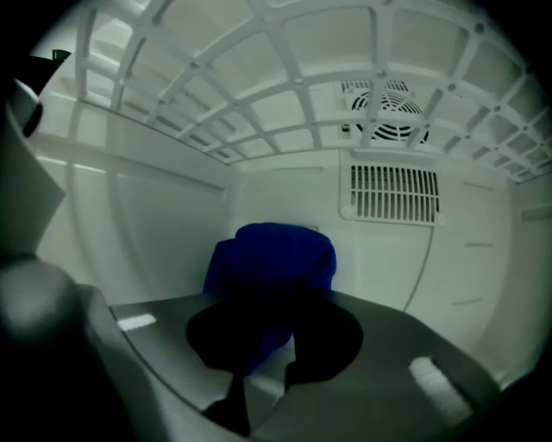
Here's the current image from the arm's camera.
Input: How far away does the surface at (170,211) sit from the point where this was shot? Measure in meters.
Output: 0.090 m.
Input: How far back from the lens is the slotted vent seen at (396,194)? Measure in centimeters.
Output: 9.0 cm.
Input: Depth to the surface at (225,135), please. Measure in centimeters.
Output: 9.1 cm.
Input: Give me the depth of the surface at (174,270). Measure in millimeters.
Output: 93 mm.
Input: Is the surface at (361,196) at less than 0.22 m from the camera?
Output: Yes.
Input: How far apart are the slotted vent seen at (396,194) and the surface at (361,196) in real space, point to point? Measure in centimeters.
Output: 3.2 cm.
